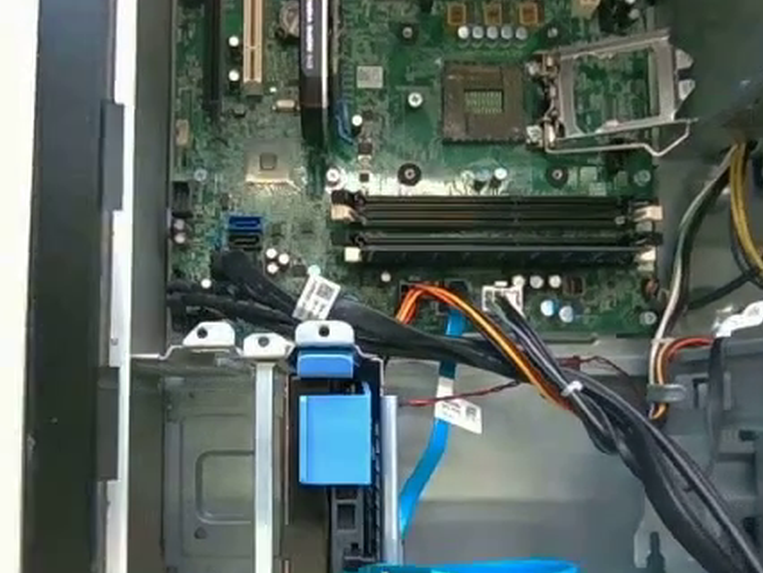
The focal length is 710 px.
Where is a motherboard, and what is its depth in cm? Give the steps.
Position in the image: (420, 88)
Endpoints: (177, 111), (658, 124)
Size in the image = √((658 - 177)² + (124 - 111)²) = 481 px
Physical size ≈ 23.7 cm
Distance from the camera = focal length × physical size / size in the image = 710 × 23.7 / 481 = 35.0 cm
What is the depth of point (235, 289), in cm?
31.5
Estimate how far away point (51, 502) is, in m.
0.191
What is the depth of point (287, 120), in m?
0.362
